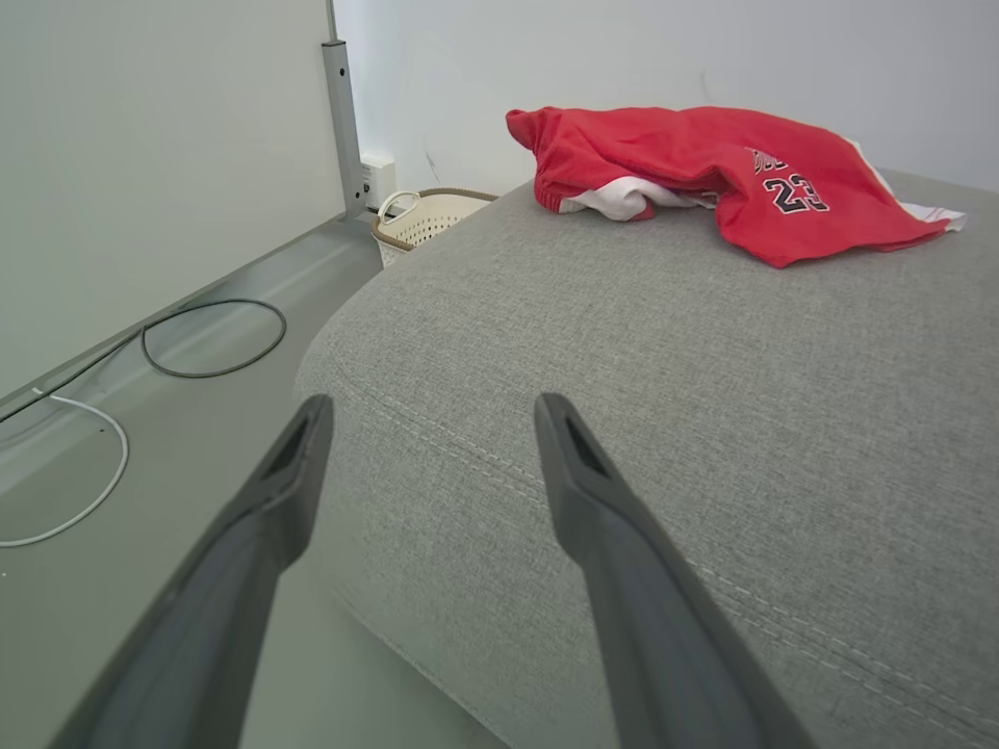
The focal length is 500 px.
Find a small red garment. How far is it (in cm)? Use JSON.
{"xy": [786, 180], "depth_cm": 29.1}
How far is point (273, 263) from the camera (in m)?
0.887
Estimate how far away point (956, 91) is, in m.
0.453
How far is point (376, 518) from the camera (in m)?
0.260
